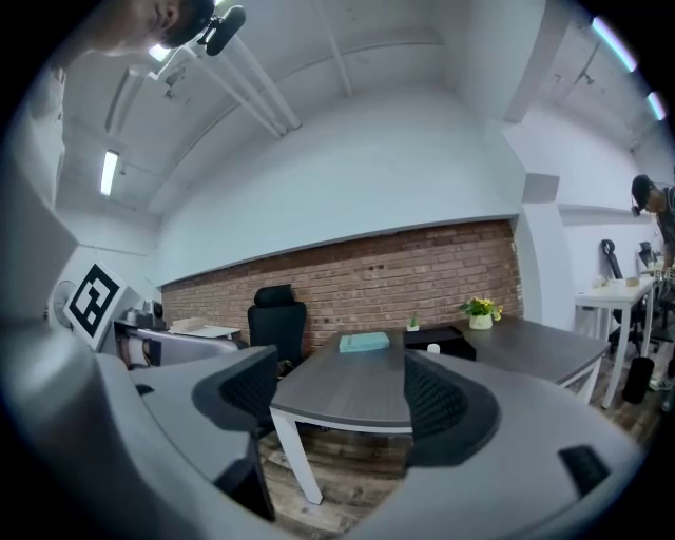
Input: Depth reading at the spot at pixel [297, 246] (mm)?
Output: 1157
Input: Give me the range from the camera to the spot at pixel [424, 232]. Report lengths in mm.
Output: 1029
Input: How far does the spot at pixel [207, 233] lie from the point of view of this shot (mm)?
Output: 1563
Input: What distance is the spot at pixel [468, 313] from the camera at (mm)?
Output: 734
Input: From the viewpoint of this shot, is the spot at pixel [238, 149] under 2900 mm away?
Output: yes
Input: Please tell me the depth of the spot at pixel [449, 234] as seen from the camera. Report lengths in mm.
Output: 975
